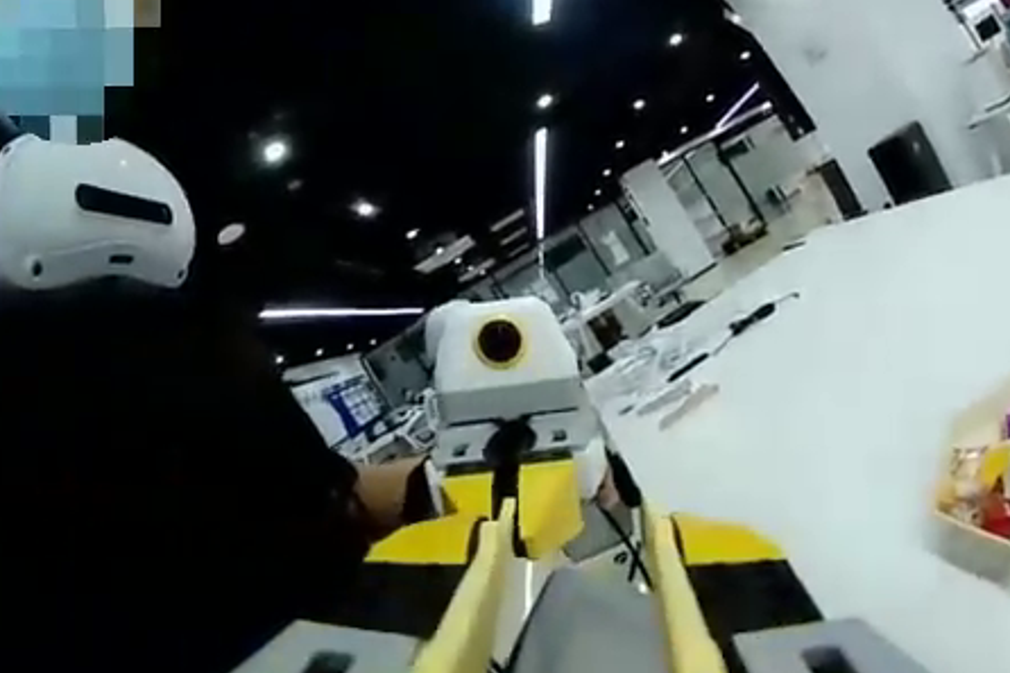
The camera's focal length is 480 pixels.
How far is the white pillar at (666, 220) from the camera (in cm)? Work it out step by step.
True span ≈ 148.7 cm
Edge pixels: (634, 167), (698, 271)
Span in the image = √((698 − 634)² + (271 − 167)²) = 122 px
Distance from the camera = focal length × true span / span in the image = 480 × 148.7 / 122 = 585.0 cm
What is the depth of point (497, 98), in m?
3.417
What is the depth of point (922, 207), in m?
1.098
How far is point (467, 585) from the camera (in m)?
0.073
